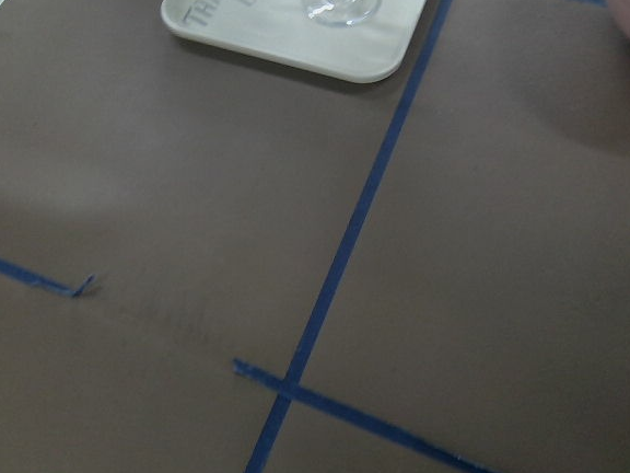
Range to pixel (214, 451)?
31.4 cm
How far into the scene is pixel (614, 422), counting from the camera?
30.5 cm
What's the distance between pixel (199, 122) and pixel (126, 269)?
13.2 cm
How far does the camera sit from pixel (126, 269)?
36.5 cm
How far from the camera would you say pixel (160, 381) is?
33.2 cm
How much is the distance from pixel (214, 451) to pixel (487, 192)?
25.5 cm
